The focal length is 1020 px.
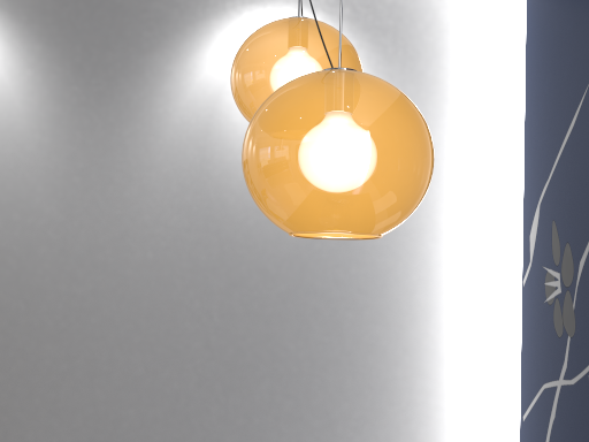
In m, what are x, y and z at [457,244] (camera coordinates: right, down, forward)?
(0.93, 0.14, 5.88)

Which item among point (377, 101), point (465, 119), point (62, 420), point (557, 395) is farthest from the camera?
point (465, 119)

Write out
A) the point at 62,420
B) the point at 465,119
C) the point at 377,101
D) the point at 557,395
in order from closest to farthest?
1. the point at 377,101
2. the point at 557,395
3. the point at 62,420
4. the point at 465,119

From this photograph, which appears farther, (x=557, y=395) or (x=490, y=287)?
(x=490, y=287)

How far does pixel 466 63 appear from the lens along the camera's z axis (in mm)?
5967

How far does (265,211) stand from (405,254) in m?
4.04

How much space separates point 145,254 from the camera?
5.70 metres

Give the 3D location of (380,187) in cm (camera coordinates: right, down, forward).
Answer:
(15, -6, 176)

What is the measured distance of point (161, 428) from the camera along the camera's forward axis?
5.63 m

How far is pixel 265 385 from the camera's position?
18.7 ft

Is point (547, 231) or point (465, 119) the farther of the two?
point (465, 119)

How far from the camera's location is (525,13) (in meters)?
6.03

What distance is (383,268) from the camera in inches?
229

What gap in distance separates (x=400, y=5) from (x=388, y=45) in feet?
0.82

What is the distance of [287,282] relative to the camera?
5762 mm

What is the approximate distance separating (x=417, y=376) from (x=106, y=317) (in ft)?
5.85

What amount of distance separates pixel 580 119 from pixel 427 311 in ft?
4.97

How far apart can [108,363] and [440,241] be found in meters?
2.00

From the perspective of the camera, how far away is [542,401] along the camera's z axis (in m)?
5.19

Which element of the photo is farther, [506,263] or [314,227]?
[506,263]

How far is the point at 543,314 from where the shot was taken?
5229 millimetres

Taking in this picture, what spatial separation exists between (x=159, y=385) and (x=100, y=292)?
0.61 meters

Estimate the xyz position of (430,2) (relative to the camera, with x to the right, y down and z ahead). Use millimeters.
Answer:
(788, -1262, 5974)
